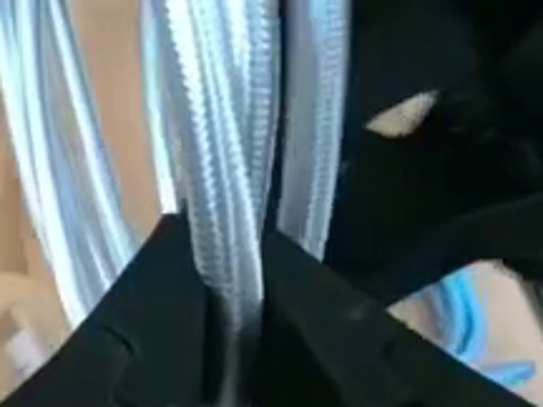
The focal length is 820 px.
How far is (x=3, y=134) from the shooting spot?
0.34m

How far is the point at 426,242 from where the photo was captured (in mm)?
188

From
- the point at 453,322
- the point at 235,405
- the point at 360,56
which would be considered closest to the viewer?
the point at 235,405

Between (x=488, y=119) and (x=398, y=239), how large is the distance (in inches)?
1.43

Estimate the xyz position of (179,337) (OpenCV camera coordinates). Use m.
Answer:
(-0.008, 0.012, 0.074)

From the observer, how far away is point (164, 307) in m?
0.08

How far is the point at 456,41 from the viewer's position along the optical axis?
17.4 centimetres

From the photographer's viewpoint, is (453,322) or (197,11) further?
(453,322)

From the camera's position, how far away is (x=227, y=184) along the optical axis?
8.4 centimetres

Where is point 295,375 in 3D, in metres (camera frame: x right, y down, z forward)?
(0.002, 0.016, 0.078)

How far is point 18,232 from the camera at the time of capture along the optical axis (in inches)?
12.54

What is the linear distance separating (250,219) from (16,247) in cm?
24.7

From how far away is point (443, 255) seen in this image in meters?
0.19

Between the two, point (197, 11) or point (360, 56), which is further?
point (360, 56)

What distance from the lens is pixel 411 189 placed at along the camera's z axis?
19.8 centimetres

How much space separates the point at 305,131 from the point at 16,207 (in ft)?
0.81

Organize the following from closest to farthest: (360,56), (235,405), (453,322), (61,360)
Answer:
(61,360) < (235,405) < (360,56) < (453,322)

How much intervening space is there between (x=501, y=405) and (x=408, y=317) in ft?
1.17

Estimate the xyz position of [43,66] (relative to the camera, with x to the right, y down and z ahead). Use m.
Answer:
(-0.039, -0.023, 0.133)

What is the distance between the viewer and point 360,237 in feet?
0.64

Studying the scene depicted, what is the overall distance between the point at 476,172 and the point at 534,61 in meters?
0.03
